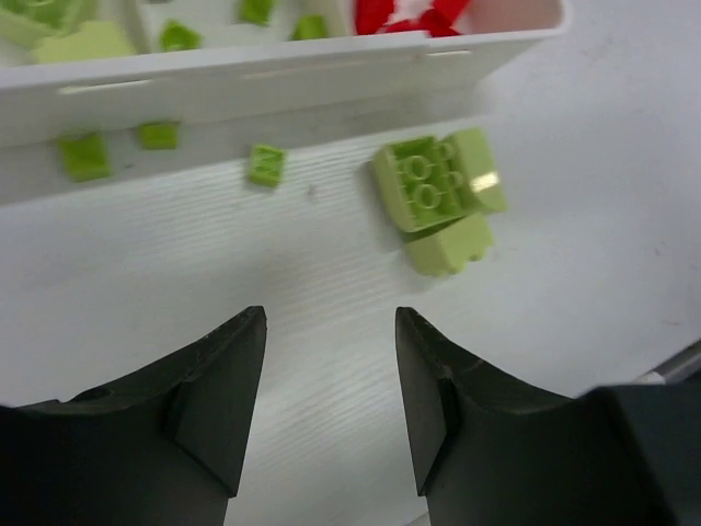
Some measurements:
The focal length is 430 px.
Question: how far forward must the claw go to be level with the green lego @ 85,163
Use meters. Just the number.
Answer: 0.066

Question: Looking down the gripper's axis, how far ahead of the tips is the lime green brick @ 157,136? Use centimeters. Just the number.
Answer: 8.6

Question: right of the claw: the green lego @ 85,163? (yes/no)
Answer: No.

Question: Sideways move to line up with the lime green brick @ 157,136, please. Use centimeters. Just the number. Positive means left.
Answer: 8.2

